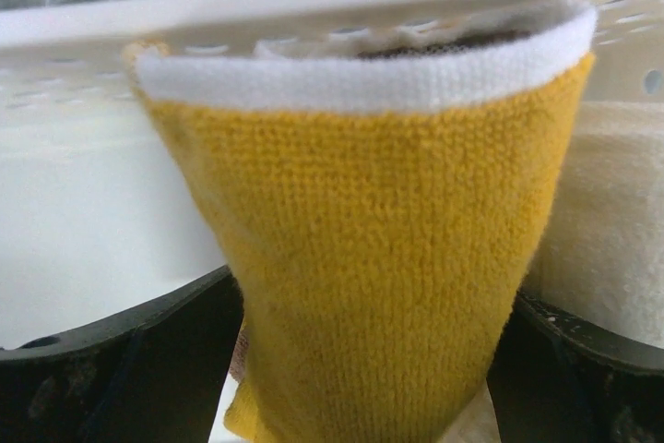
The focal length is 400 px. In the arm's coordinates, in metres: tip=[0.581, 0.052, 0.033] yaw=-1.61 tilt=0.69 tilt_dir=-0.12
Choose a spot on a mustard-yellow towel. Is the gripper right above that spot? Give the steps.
Mustard-yellow towel: pixel (368, 294)
Going straight down, the gripper lands at: (357, 270)
Offset right in the picture ≈ 0.000 m
Offset up in the picture ≈ 0.019 m (as if seen from straight overhead; perspective puts the point's pixel below the landing spot)
Picture right, in the arm's axes = (cos(yaw), sin(yaw)) = (cos(-1.61), sin(-1.61)) = (-0.039, -0.999)
Picture up, in the arm's axes = (-sin(yaw), cos(yaw)) = (0.999, -0.039)
Move = offset right × picture right + offset up × picture up = 0.000 × (-0.039, -0.999) + 0.019 × (0.999, -0.039) = (0.019, -0.001) m
New position = tip + move = (0.581, 0.052) + (0.019, -0.001) = (0.600, 0.051) m
Distance to move = √(0.019² + (-0.001)²) = 0.019 m
Lined up (within 0.02 m)? 0.019 < 0.02, so yes
